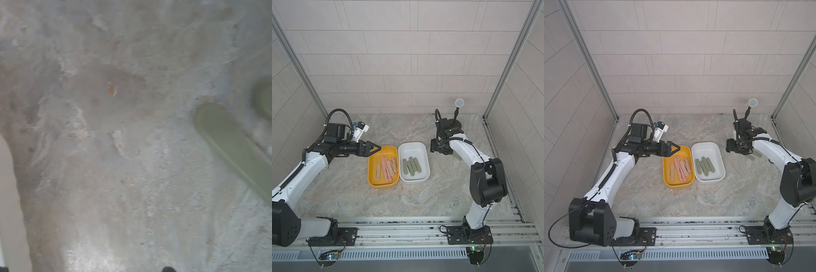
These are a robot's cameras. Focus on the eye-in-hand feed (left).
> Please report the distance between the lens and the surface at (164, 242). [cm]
20 cm
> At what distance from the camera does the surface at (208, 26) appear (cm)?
19 cm
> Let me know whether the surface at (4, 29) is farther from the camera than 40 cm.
No
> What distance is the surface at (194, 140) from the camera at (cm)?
20 cm
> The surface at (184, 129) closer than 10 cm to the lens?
No
